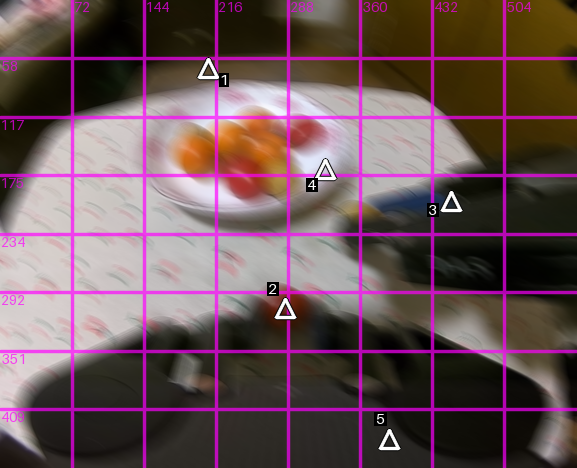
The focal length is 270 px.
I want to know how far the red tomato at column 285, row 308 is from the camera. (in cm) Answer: Approx. 14.6 centimeters.
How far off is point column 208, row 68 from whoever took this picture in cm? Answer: Approx. 37.8 centimeters.
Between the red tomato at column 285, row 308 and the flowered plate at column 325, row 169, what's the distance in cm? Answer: Approx. 12.8 centimeters.
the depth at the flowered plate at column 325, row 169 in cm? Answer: Approx. 22.2 centimeters.
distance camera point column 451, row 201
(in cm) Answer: Approx. 14.1 centimeters.
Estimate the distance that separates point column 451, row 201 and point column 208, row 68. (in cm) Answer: Approx. 43.2 centimeters.
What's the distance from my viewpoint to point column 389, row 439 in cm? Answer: Approx. 4.1 centimeters.
